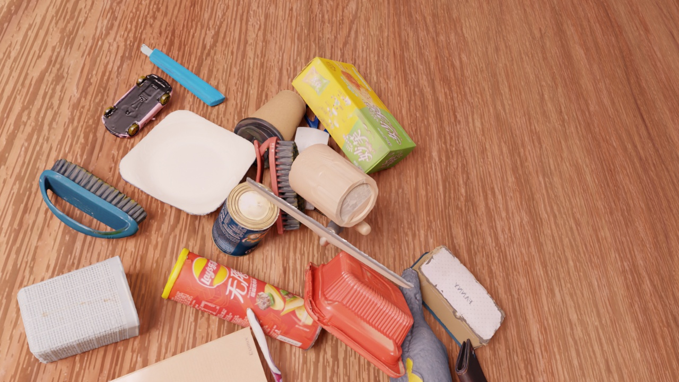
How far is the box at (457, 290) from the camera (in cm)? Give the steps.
Edge pixels: (419, 256), (490, 339)
True size across the line of sight ~ 18.5 cm
Size in the image = sqrt((490 - 419)**2 + (339 - 256)**2) = 109 px
Focal length ~ 490 px
Distance = focal length * true size / size in the image = 490 * 18.5 / 109 = 83.2 cm
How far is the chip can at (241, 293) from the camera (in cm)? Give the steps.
Edge pixels: (171, 271), (320, 331)
True size across the line of sight ~ 22.3 cm
Size in the image = sqrt((320 - 171)**2 + (331 - 271)**2) = 161 px
Distance = focal length * true size / size in the image = 490 * 22.3 / 161 = 67.9 cm
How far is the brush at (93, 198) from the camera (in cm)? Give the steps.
Edge pixels: (41, 173), (135, 232)
True size across the line of sight ~ 15.0 cm
Size in the image = sqrt((135 - 41)**2 + (232 - 173)**2) = 111 px
Distance = focal length * true size / size in the image = 490 * 15.0 / 111 = 66.2 cm
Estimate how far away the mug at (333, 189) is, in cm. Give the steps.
Edge pixels: (290, 167), (370, 226)
True size across the line of sight ~ 14.3 cm
Size in the image = sqrt((370 - 290)**2 + (226 - 167)**2) = 99 px
Distance = focal length * true size / size in the image = 490 * 14.3 / 99 = 70.8 cm
